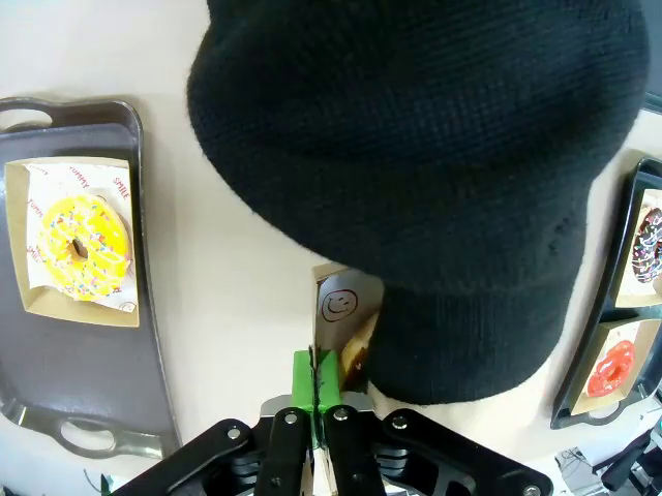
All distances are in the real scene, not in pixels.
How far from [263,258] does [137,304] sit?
12.2 centimetres

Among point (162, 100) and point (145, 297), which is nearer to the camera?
point (162, 100)

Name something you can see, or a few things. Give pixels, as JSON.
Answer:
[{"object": "brown donut", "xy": [359, 353]}]

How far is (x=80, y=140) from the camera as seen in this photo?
0.883 feet

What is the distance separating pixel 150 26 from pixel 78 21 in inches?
3.05

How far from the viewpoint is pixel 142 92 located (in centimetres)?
26.5

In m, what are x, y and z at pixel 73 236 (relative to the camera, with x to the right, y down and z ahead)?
(-0.204, -0.016, 0.258)

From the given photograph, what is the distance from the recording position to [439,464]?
0.285 ft

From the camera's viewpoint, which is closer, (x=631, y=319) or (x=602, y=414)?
(x=631, y=319)

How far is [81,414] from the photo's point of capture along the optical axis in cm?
36.5

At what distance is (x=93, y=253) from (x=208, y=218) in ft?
0.337

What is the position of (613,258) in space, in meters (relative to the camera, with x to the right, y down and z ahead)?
(0.334, 0.004, 0.343)

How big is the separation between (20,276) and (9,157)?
117 mm

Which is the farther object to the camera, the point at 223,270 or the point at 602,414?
the point at 602,414

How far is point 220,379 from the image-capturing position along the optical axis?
36.5cm

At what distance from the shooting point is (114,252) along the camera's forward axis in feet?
0.884

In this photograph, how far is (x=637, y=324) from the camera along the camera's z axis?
379 millimetres

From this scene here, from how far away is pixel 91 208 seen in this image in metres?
0.259
